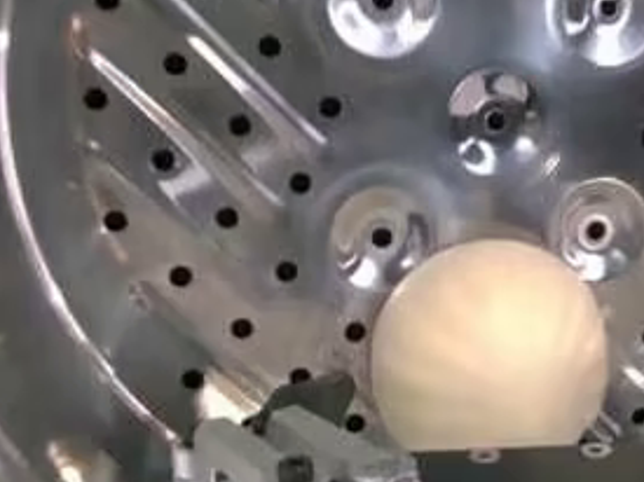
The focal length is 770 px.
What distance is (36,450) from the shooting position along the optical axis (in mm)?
197

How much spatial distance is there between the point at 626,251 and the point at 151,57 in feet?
0.54

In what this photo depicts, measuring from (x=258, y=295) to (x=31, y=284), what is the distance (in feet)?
0.21

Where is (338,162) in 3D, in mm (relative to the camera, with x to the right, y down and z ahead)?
(6, -24, 242)

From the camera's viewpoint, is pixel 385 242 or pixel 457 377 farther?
pixel 385 242

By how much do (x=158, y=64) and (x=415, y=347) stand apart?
0.11 meters

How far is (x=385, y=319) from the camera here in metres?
0.24

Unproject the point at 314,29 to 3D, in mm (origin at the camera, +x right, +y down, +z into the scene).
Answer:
(-1, -63, 231)

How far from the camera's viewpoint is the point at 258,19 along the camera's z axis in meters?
0.23

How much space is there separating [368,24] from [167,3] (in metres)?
0.06

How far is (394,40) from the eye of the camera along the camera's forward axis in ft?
0.76

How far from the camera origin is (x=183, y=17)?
0.23 metres

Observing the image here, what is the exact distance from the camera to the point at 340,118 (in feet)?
0.78

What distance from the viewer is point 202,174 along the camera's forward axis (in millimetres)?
242

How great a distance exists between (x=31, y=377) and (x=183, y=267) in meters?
0.06

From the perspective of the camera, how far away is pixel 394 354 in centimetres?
23.2

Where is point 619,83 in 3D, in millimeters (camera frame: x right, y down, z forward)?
(96, -51, 237)

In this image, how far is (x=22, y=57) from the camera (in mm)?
221

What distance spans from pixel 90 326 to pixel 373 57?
116mm
